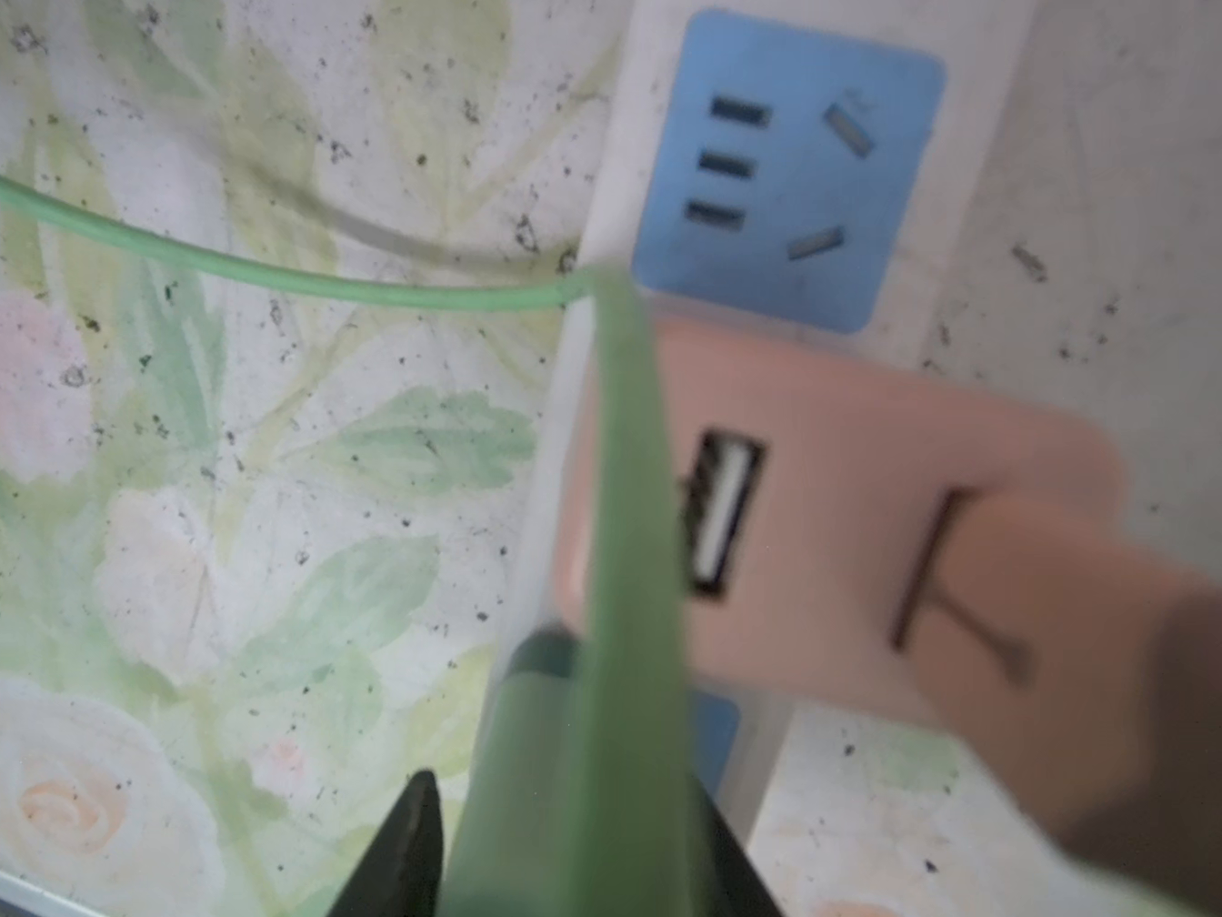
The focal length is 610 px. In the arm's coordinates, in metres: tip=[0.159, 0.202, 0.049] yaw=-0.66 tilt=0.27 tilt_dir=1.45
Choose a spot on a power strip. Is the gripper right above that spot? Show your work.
Power strip: pixel (796, 18)
Where the gripper would land: (570, 654)
Gap right in the picture ≈ 0.031 m
Gap up in the picture ≈ 0.105 m
Picture right, in the arm's axes = (cos(yaw), sin(yaw)) = (cos(-0.66), sin(-0.66)) = (0.790, -0.613)
Picture up, in the arm's axes = (-sin(yaw), cos(yaw)) = (0.613, 0.790)
Move = gap right × picture right + gap up × picture up = 0.031 × (0.790, -0.613) + 0.105 × (0.613, 0.790) = (0.089, 0.064) m
New position = tip + move = (0.159, 0.202) + (0.089, 0.064) = (0.248, 0.266) m
Length of the move = √(0.089² + 0.064²) = 0.110 m
Lined up (within 0.02 m)? 0.110 ≥ 0.02, so no
